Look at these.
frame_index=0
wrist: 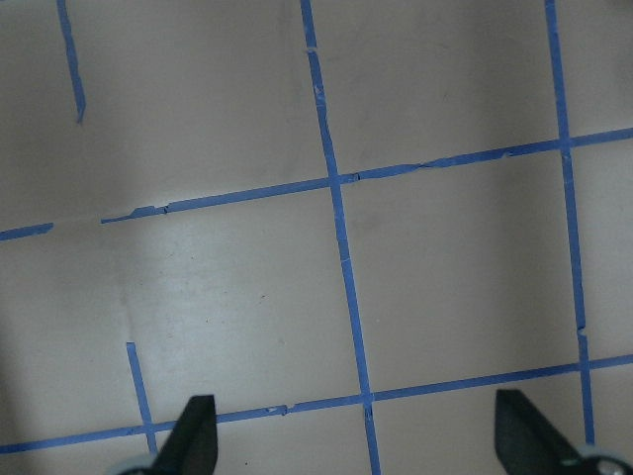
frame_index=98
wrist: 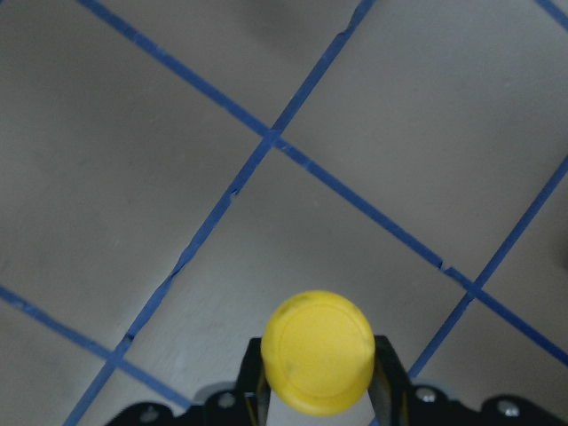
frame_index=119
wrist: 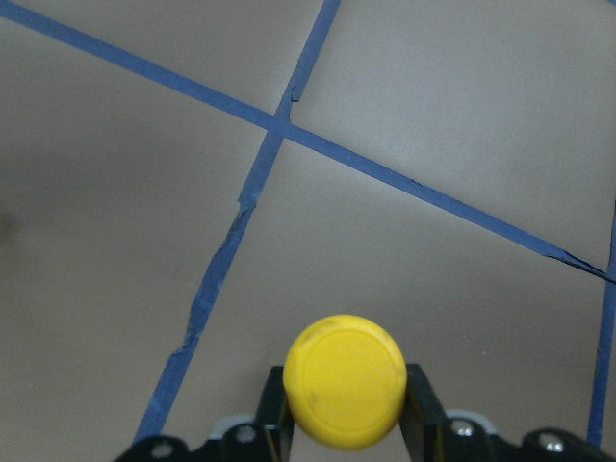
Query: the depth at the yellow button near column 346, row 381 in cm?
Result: 14.1 cm
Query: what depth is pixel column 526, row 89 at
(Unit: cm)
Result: 32.0 cm
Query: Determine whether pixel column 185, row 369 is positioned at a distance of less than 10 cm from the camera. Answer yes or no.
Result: no
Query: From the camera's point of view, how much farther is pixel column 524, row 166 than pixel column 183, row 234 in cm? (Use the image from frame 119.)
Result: 7.4 cm
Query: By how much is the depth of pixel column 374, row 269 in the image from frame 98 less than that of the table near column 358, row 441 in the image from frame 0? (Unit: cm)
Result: 13.3 cm
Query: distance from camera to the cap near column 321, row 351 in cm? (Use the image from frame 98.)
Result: 14.0 cm
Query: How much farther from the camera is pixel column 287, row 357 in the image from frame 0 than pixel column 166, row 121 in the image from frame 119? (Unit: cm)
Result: 26.7 cm
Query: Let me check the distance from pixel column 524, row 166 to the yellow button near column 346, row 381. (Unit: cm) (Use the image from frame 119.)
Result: 23.0 cm
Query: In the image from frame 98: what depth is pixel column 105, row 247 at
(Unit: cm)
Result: 35.4 cm
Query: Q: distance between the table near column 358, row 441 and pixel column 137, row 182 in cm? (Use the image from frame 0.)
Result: 37.4 cm
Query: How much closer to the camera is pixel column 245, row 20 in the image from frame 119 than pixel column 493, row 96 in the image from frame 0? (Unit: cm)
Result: 20.0 cm
